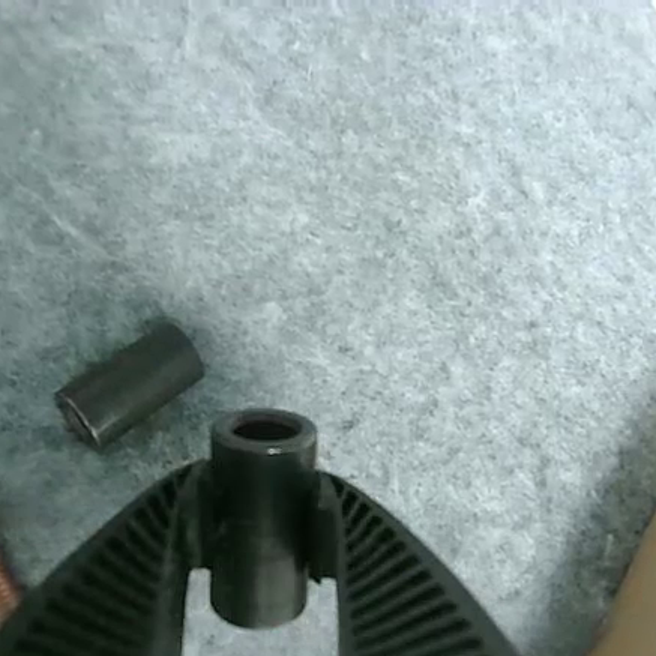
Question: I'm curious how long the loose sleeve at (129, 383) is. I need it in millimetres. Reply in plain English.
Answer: The length of the loose sleeve at (129, 383) is about 36 millimetres.

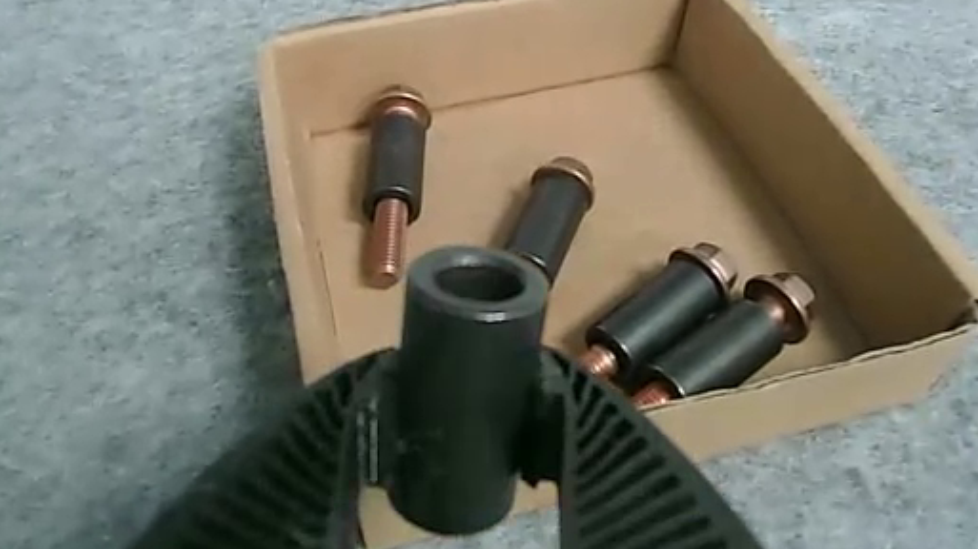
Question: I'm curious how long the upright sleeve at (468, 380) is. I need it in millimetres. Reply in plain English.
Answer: The length of the upright sleeve at (468, 380) is about 40 millimetres.

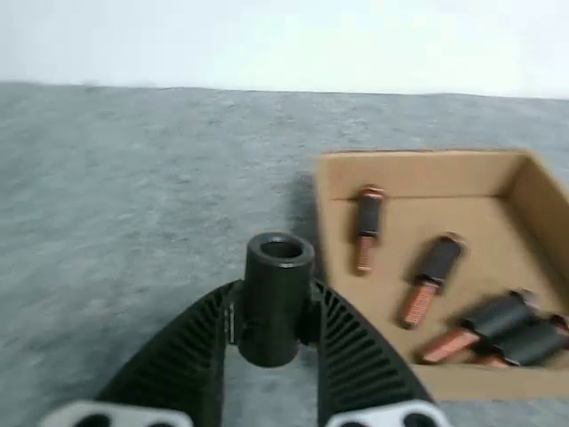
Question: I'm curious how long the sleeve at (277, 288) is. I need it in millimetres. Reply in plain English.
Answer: The length of the sleeve at (277, 288) is about 40 millimetres.

